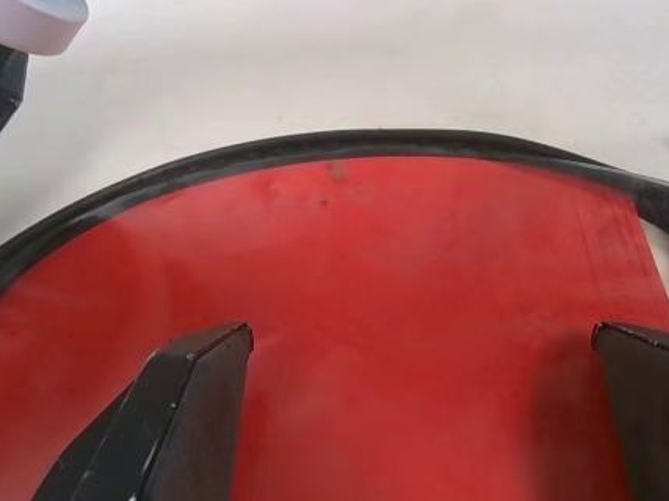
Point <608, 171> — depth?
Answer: 132 mm
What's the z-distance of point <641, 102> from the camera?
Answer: 181 mm
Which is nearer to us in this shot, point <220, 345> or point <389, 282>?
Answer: point <220, 345>
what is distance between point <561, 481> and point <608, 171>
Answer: 71 mm
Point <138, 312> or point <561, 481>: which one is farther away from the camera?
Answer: point <138, 312>
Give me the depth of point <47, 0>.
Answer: 109 mm
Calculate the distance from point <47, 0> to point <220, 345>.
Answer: 66 mm
